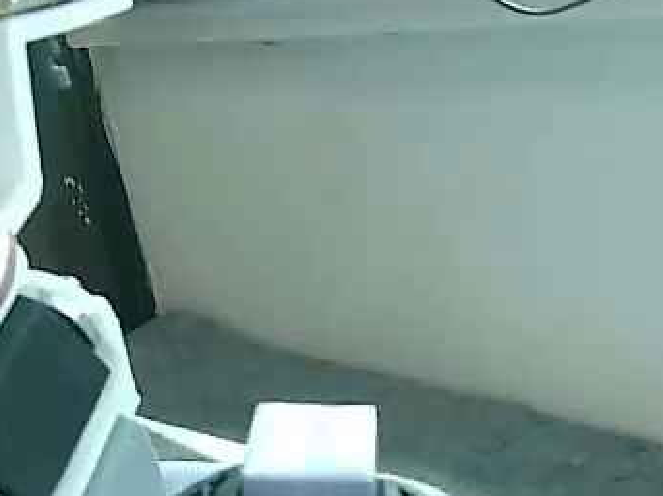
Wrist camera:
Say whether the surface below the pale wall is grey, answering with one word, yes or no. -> Yes
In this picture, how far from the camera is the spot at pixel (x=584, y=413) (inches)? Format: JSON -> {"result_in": 20.8}
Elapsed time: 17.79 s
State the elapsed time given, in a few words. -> 17.79 s
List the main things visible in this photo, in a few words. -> Pale wall, grey floor, dark panel, cord, white robot parts
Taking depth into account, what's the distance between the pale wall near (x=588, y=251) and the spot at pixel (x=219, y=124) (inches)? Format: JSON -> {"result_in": 11.7}
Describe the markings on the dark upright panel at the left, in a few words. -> Small whitish specks
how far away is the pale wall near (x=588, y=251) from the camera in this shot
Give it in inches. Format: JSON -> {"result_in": 19.2}
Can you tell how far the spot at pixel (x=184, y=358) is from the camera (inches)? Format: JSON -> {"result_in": 27.9}
